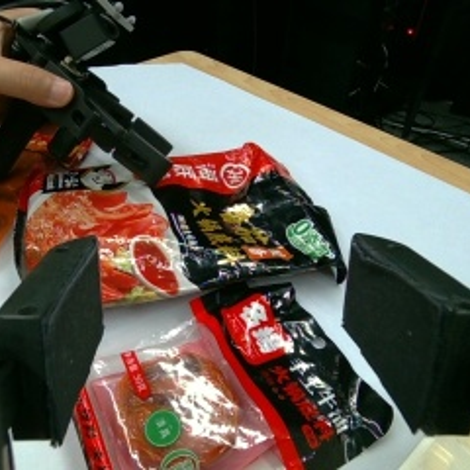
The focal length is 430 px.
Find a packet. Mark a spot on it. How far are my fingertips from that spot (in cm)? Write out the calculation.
Where the fingertips would meet: at (220, 260), depth ≈ 11.2 cm
Packet: at (226, 226), depth ≈ 30.1 cm
Forward = object depth − fingertip depth = 30.1 − 11.2 = 18.9 cm
Right of the fingertips ≈ 1.9 cm
Down from the fingertips ≈ -1.3 cm
Total distance = √(forward² + right² + down²) = √(18.9² + 1.9² + (-1.3)²) = 19.0 cm
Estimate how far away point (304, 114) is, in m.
0.499
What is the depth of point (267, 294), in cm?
26.9
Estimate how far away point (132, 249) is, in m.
0.275
